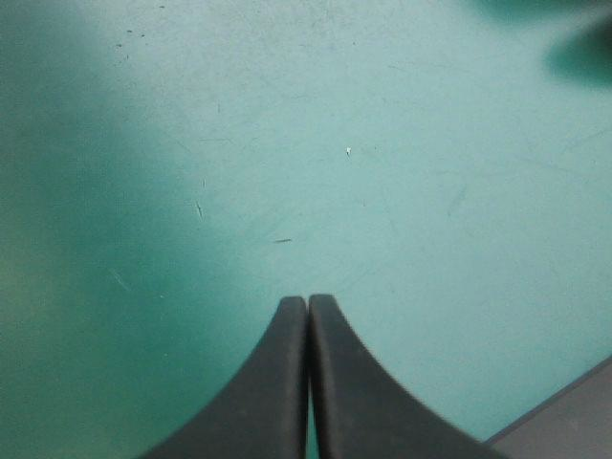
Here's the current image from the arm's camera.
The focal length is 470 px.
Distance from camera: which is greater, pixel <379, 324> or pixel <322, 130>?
Pixel <322, 130> is deeper.
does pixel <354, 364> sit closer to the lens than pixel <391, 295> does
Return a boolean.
true
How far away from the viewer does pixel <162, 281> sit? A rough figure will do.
I'd say 9 in.
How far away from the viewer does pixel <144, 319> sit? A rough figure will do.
It's 9 in away.
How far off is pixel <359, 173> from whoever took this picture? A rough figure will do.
It's roughly 10 in from the lens.
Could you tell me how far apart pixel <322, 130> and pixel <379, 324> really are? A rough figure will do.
I'd say 5 in.
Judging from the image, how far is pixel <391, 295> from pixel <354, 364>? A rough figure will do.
That's roughly 6 in.
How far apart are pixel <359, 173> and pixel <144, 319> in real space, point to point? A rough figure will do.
Just about 5 in.
